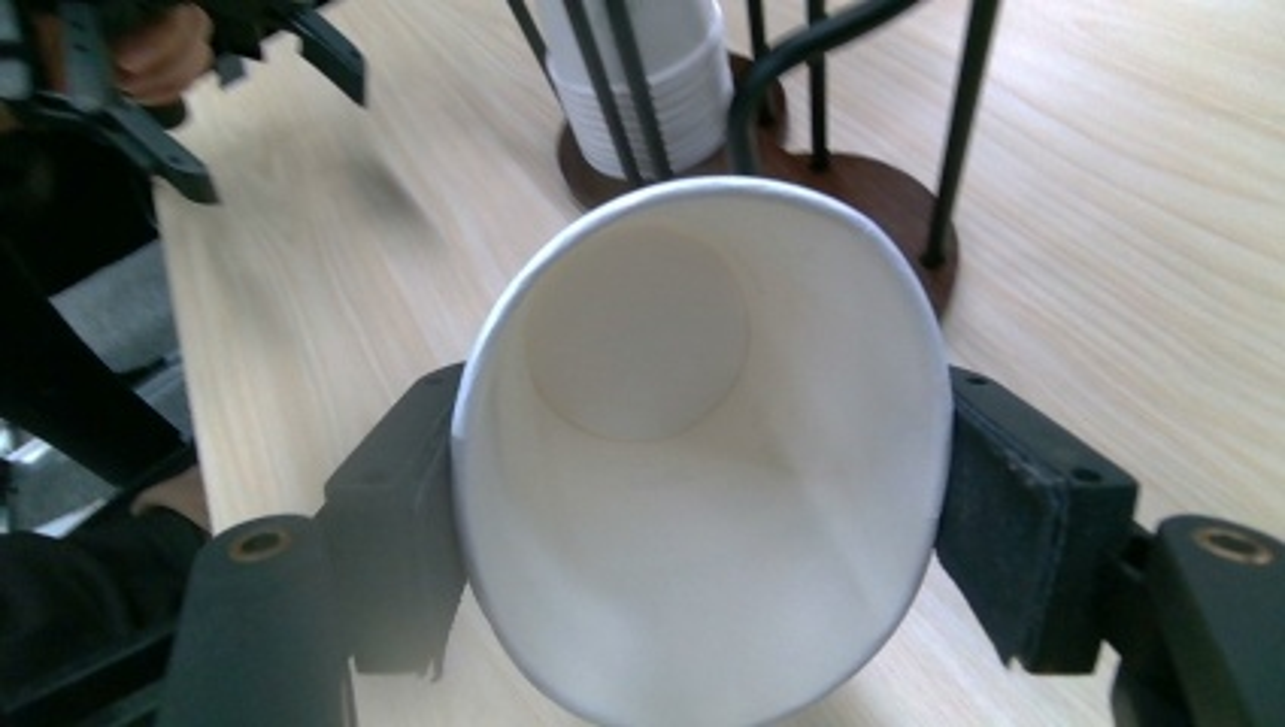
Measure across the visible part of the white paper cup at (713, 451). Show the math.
Physical size ≈ 6.3 cm
Opposite edges: (453, 451), (947, 451)
Size in pixels = 947 - 453 = 494 px
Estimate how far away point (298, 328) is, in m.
0.308
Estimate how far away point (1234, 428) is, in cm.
18.4
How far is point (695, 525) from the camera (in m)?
0.124
